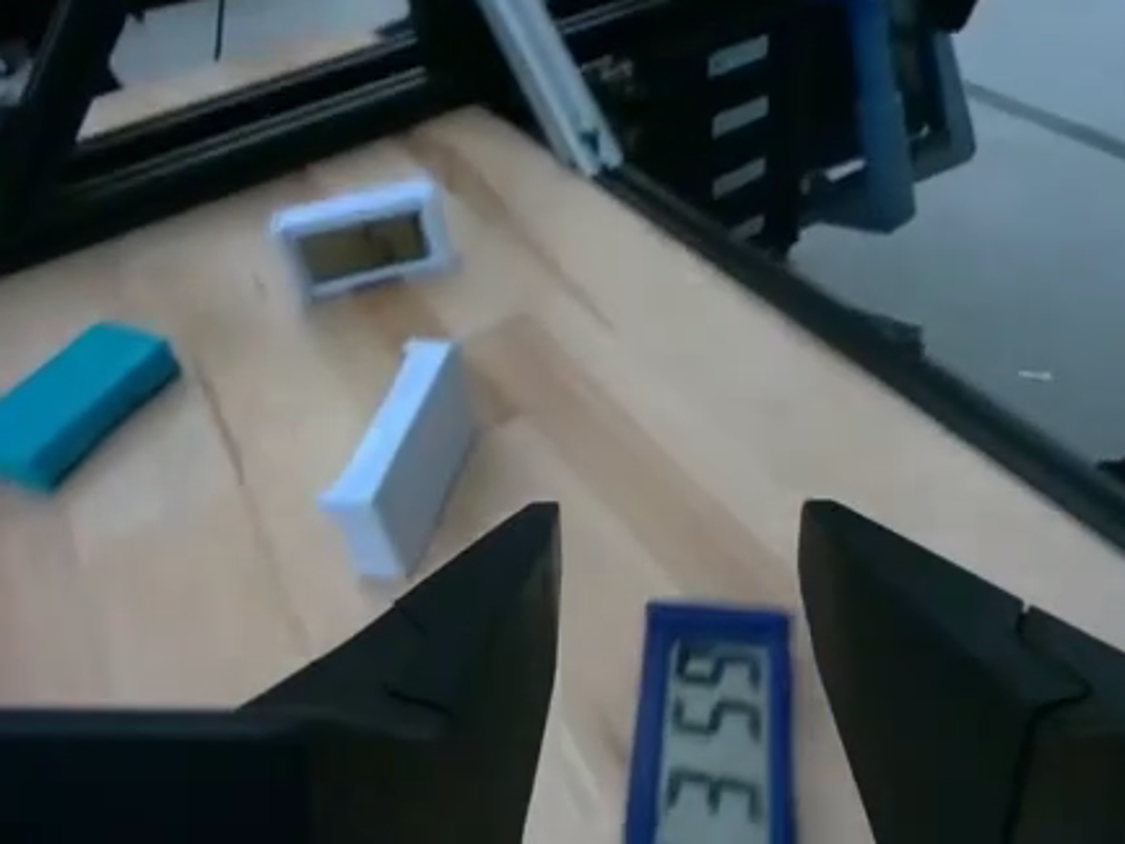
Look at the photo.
Input: The white block at (401, 453) — real length, in inches? Tell me briefly.
Output: About 2.5in.
Input: From the camera, how far is the white block at (401, 453), in inches? Tell me briefly.
Output: The camera is 8.6in from the white block at (401, 453).
Input: Tell me: the teal block at (66, 403) or the number display at (713, 738), which is nearer the camera? Tell me briefly.
Output: Looks like the number display.
